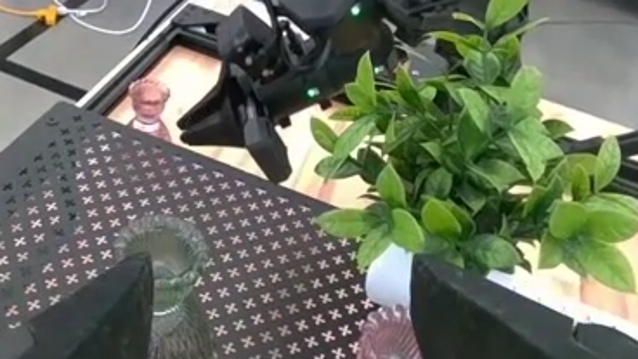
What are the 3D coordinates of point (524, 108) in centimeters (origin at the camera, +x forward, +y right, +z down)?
(23.7, 8.0, -2.8)

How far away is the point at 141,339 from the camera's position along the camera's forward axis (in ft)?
0.302

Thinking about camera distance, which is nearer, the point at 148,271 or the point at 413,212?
the point at 148,271

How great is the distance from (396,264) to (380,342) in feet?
0.315

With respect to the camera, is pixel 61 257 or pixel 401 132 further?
pixel 61 257

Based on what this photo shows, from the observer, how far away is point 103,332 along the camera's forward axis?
7.2 centimetres

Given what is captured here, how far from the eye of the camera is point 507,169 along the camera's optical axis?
246 millimetres

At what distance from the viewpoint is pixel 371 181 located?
28.8 centimetres

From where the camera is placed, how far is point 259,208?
0.377 m

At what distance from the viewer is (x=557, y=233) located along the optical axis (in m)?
0.237

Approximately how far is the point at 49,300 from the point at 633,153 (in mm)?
650

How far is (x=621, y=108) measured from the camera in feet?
9.332

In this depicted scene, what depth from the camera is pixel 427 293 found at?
0.101m

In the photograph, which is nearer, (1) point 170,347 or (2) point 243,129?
(1) point 170,347

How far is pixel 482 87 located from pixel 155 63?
539 millimetres

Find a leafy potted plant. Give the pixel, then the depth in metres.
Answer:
(472, 156), 0.252 metres

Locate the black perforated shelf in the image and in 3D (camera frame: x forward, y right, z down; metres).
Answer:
(25, 243), at (0.304, -0.171, 0.037)

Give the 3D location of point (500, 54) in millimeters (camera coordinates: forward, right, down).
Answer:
(269, 80, -56)

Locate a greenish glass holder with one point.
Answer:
[167,311]
